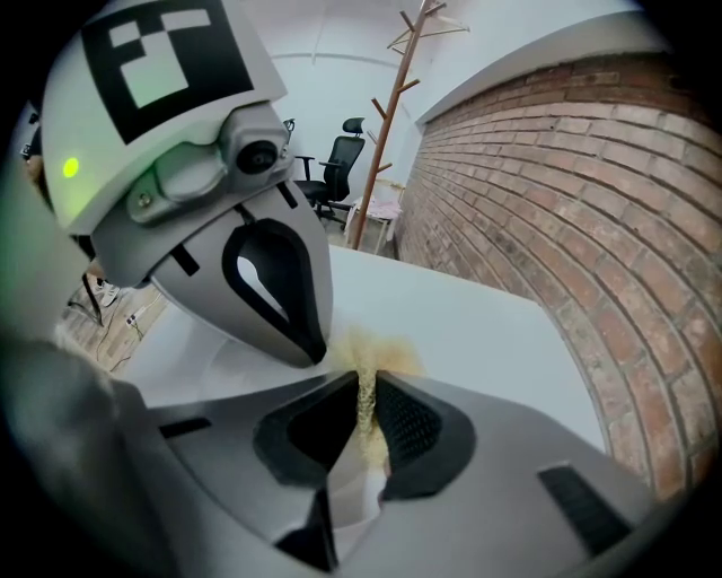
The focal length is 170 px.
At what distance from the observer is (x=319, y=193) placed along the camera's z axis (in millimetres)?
1584

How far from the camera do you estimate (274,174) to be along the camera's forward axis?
0.092 m

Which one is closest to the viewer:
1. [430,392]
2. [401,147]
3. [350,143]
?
[430,392]

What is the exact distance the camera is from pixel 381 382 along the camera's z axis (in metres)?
0.079

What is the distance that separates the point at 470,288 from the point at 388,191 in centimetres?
164.8

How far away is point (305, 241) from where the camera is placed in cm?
11.3

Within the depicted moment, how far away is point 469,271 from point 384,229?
1.136 metres

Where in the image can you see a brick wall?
(563, 169)

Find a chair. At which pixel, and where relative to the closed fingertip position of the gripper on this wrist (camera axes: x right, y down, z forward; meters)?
(339,158), offset (-0.286, -1.427, 1.437)

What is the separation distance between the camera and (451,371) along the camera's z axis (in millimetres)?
139

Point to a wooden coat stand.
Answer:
(389, 112)

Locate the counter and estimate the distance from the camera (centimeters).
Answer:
[486, 322], 20.2 centimeters

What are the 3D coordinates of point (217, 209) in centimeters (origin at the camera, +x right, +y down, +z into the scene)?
(-8.5, -4.5, 7.3)

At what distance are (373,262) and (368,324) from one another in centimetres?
10.8

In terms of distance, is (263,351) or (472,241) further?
(472,241)

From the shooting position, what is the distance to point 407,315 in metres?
0.180

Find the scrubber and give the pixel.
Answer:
(372, 344)

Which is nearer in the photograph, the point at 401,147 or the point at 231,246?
the point at 231,246

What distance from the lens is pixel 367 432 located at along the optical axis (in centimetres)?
7.6

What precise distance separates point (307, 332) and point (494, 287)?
55.0cm

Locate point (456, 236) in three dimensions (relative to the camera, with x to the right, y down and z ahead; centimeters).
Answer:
(41.8, -23.8, 72.0)

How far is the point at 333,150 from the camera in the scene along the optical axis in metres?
1.587
